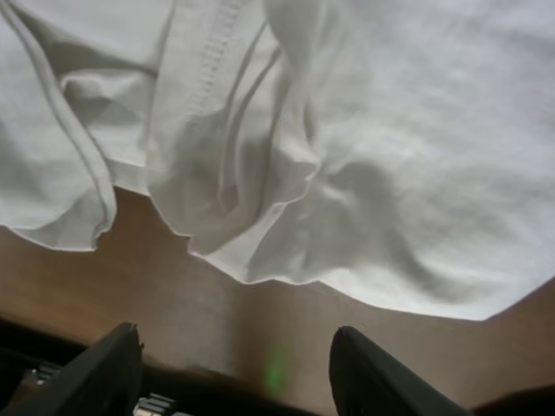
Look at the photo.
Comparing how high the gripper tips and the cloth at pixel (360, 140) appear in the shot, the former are lower.
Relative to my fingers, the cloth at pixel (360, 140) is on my right.
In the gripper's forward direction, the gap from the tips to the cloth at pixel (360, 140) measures 7.0 centimetres.
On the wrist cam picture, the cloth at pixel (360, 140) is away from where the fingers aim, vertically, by 3.5 centimetres up.
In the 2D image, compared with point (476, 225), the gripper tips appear lower.
